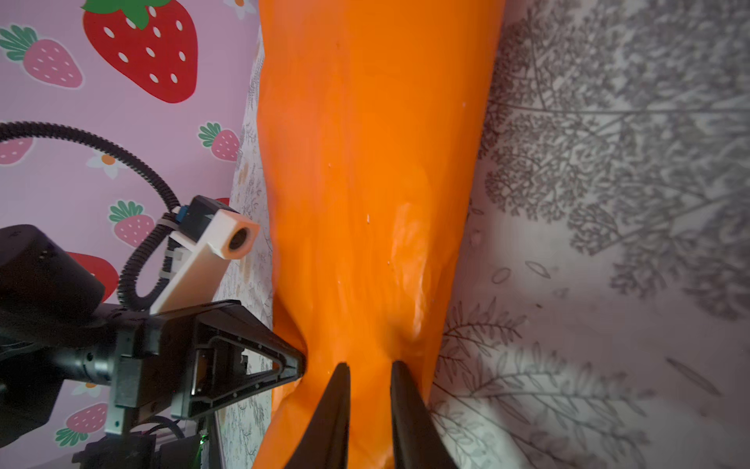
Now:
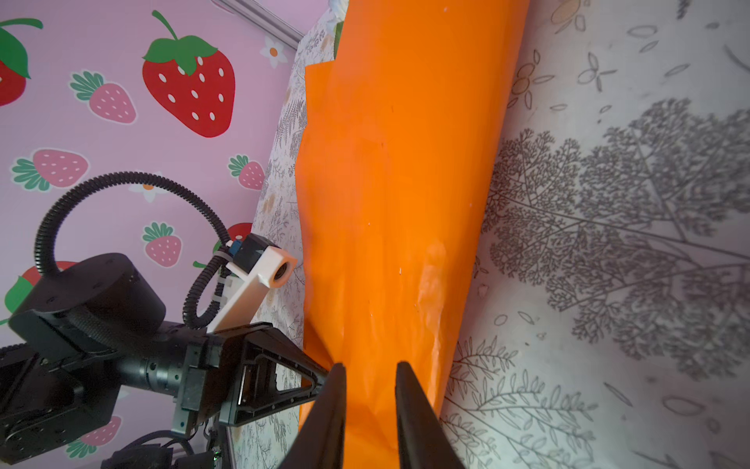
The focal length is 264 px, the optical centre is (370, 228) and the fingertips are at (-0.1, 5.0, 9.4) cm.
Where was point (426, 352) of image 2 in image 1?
[404, 323]
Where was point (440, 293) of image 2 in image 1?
[421, 241]
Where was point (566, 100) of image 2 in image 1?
out of view
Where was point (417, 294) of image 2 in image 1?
[391, 248]
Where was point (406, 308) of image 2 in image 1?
[378, 267]
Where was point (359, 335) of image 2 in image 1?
[328, 308]
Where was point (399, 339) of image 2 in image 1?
[372, 308]
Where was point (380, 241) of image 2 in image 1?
[341, 185]
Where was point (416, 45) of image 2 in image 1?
out of view
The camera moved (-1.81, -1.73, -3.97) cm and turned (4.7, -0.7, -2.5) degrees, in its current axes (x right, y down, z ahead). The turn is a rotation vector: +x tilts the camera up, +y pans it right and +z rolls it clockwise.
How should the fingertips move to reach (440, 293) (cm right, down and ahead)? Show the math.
In image 1: (421, 241)
Lens distortion: small, but non-square pixels can throw off triangulation
Depth by eye ≈ 12.7 cm
Right of the camera ≈ 3.4 cm
Down from the camera ≈ 2.9 cm
From the fingertips = (right, down, depth) − fingertips = (3.4, 2.9, 12.7) − (-0.1, 5.0, 9.4) = (3.5, -2.1, 3.3) cm
Between the fingers? no
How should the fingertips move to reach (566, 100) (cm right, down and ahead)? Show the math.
In image 1: out of view, so can't triangulate
Depth by eye ≈ 12.7 cm
Right of the camera ≈ 9.5 cm
Down from the camera ≈ -5.8 cm
From the fingertips = (right, down, depth) − fingertips = (9.5, -5.8, 12.7) − (-0.1, 5.0, 9.4) = (9.6, -10.8, 3.3) cm
Between the fingers? no
